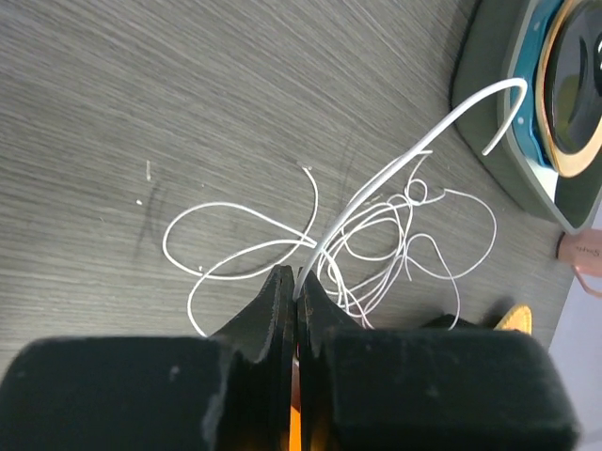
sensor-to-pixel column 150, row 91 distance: 19.0 centimeters
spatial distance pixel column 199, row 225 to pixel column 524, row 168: 29.9 centimeters
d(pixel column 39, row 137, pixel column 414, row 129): 27.7 centimeters
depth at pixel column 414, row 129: 32.8 centimeters
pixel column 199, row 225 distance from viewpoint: 22.3 centimeters
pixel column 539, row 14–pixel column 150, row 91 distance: 35.3 centimeters
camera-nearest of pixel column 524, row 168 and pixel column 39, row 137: Pixel column 39, row 137
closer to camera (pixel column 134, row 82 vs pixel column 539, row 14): Pixel column 134, row 82
